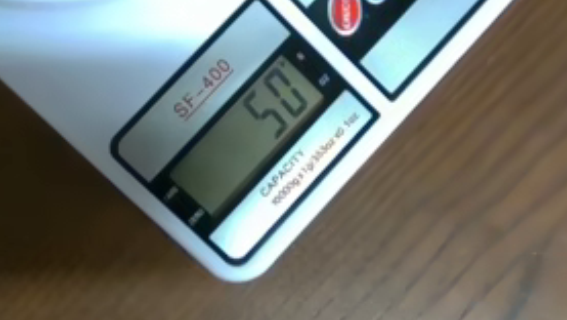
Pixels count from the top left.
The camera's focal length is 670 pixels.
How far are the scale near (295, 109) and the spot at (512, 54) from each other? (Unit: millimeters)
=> They're about 85 mm apart.
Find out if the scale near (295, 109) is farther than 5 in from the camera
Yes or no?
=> Yes.
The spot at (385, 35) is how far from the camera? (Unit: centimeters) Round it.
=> Close to 22 cm.
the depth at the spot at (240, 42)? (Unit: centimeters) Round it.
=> Roughly 21 cm.
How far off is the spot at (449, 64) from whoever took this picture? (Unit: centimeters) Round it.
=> Roughly 22 cm.
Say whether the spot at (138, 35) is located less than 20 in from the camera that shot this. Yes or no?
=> Yes.
